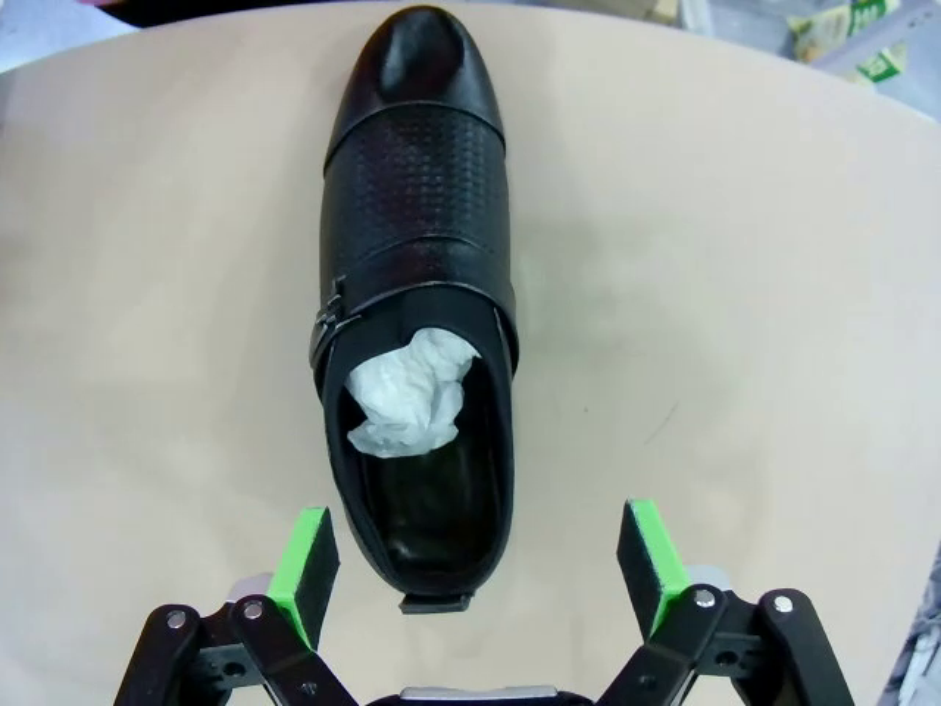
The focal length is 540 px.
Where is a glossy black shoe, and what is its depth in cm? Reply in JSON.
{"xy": [418, 294], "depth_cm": 17.7}
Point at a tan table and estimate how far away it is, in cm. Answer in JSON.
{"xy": [735, 294], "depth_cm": 27.1}
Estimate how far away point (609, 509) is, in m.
0.281
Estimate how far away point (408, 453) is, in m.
0.206
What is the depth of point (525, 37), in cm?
25.4
